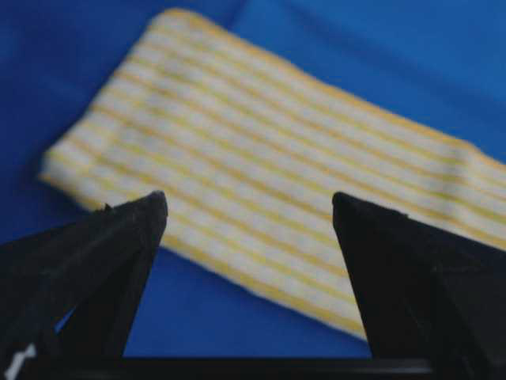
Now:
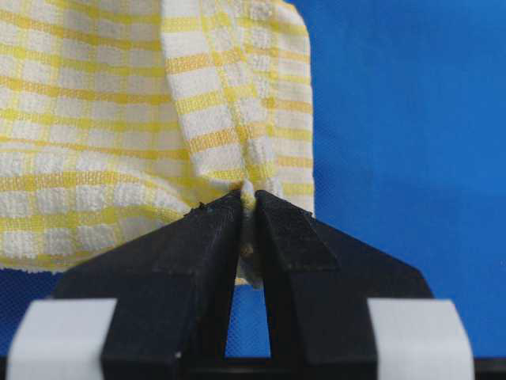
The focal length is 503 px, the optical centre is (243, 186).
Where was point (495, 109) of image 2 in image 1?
out of view
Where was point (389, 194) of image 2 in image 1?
out of view
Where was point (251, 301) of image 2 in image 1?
out of view
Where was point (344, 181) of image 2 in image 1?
out of view
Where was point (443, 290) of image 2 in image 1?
out of view
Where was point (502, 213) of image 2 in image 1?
out of view
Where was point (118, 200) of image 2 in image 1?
out of view
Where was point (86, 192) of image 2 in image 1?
out of view
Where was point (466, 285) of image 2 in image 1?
out of view
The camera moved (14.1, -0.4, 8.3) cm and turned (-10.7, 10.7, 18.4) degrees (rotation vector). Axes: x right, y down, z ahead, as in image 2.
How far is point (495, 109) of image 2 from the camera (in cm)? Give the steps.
In image 1: out of view, so can't triangulate
Depth by eye ~ 25.7 cm
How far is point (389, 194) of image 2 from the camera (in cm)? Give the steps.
In image 1: out of view, so can't triangulate
Depth by eye ~ 23.1 cm
